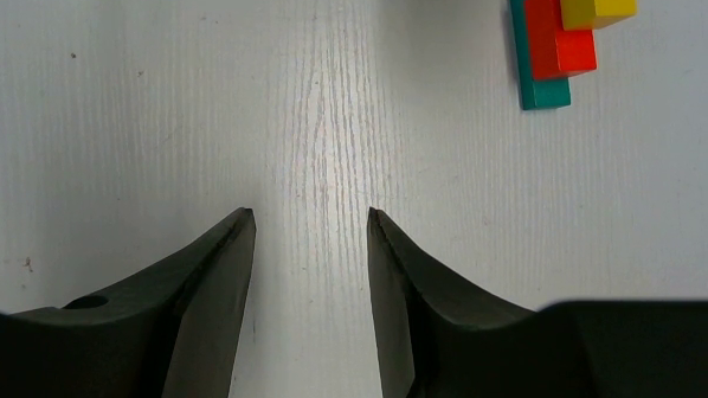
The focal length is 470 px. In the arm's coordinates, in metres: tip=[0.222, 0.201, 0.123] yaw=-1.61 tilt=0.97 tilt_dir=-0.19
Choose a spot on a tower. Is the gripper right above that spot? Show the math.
Tower: at (557, 32)
Where the gripper would land: (276, 211)
Error right in the image ≈ 0.149 m
Error up in the image ≈ 0.100 m
Image right, in the arm's axes = (cos(yaw), sin(yaw)) = (cos(-1.61), sin(-1.61)) = (-0.039, -0.999)
Image up, in the arm's axes = (-sin(yaw), cos(yaw)) = (0.999, -0.039)
Move = error right · image right + error up · image up = 0.149 · (-0.039, -0.999) + 0.100 · (0.999, -0.039) = (0.094, -0.153) m
New position = tip + move = (0.222, 0.201) + (0.094, -0.153) = (0.316, 0.048) m
Distance to move = √(0.094² + (-0.153)²) = 0.180 m
Lined up (within 0.02 m)? 0.180 ≥ 0.02, so no
